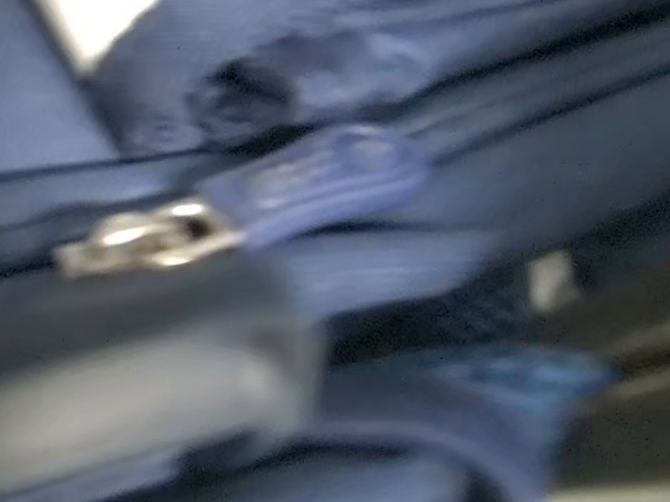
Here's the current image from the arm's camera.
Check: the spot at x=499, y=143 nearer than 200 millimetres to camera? Yes
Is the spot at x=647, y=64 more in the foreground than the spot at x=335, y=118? No
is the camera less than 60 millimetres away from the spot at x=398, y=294 No
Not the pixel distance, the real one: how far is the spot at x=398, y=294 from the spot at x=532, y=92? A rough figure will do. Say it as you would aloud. Forty millimetres
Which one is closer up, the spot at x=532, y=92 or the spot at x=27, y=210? The spot at x=27, y=210
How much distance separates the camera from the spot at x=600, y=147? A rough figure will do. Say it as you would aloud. One hundred nine millimetres
